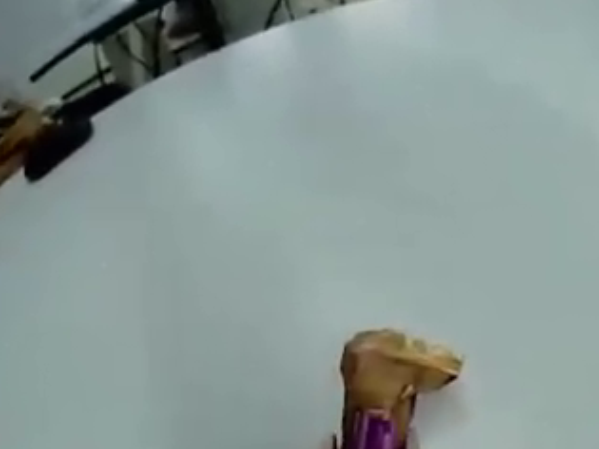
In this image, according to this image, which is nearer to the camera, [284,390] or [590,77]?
[284,390]

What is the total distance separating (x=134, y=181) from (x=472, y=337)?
0.268m

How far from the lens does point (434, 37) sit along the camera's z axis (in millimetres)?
375

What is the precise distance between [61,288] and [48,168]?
0.232m

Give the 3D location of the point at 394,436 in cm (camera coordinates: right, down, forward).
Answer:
(2.8, 6.4, 10.8)

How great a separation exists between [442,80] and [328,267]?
20.0cm

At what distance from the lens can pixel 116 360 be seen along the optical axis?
18.3cm

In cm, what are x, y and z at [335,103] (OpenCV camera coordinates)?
(2.5, -9.4, 30.2)

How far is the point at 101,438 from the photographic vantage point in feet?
0.506

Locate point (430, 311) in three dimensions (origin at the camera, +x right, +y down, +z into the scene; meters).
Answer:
(0.054, 0.035, 0.157)

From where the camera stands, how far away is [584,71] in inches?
11.13

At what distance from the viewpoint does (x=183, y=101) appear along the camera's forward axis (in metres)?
0.391

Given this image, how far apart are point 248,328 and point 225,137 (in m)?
0.176

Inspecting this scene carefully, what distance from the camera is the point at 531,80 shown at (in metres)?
0.278

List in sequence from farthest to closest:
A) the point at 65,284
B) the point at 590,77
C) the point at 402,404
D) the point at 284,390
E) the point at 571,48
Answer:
1. the point at 571,48
2. the point at 590,77
3. the point at 65,284
4. the point at 284,390
5. the point at 402,404

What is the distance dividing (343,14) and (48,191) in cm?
41.2

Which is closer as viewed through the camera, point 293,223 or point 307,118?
point 293,223

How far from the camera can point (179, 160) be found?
0.991 feet

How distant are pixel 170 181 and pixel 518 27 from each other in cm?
39.6

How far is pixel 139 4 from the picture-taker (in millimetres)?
526

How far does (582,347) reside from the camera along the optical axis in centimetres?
12.6

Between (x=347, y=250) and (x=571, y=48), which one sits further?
(x=571, y=48)

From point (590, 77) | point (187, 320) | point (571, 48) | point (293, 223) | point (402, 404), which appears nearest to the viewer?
point (402, 404)
